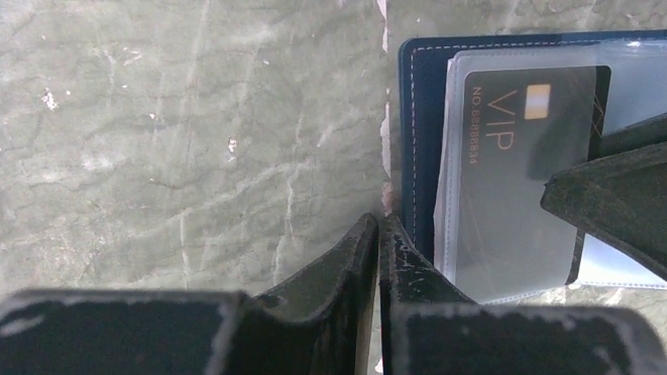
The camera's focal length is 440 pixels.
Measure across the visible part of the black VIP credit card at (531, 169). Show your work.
Physical size ≈ 7.4 cm
Edge pixels: (527, 270), (537, 68)
Apparent size = √((537 - 527)² + (270 - 68)²) = 202 px
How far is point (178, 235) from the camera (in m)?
0.14
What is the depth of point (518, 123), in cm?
14.2
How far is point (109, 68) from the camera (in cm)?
11.6
